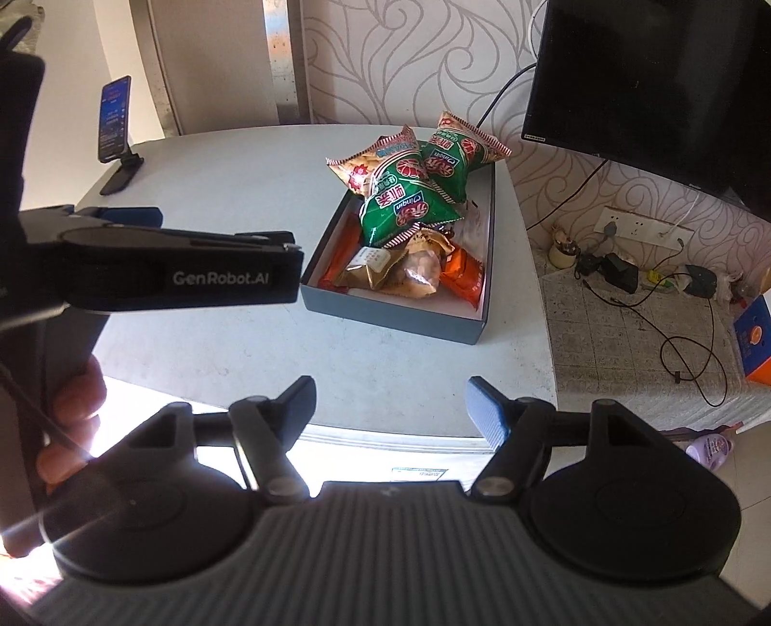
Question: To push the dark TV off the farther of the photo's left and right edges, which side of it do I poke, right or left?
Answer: Right

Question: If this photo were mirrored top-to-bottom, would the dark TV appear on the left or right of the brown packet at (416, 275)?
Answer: Right

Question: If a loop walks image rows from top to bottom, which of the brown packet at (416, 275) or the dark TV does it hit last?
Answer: The brown packet

